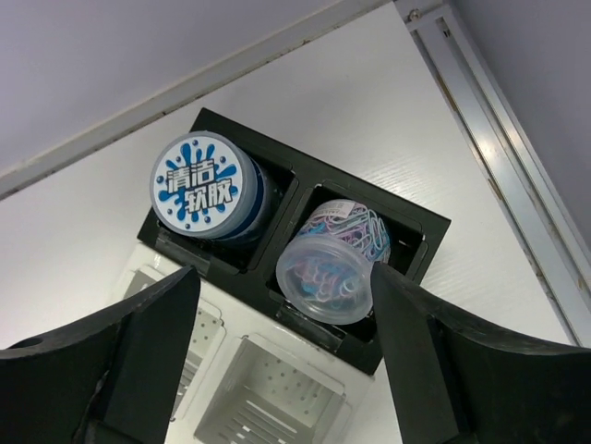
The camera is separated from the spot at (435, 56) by 38.2 centimeters.
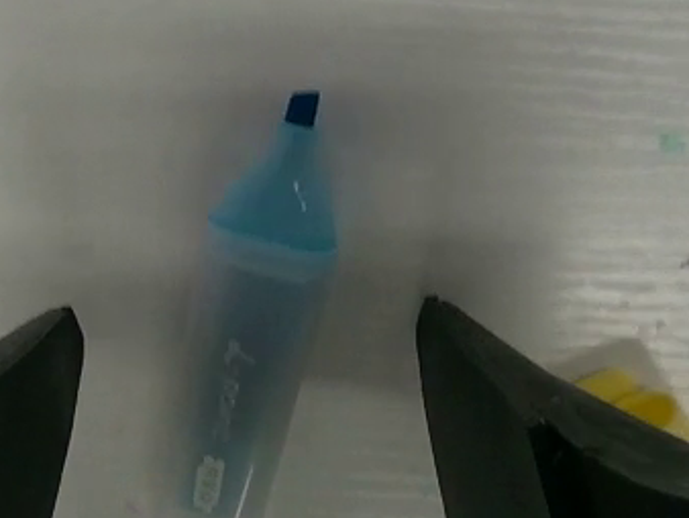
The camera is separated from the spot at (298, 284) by 14.5 centimeters.
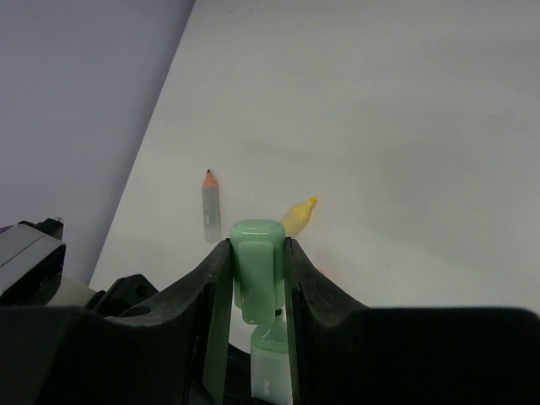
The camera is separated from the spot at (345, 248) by 31.7 centimeters.
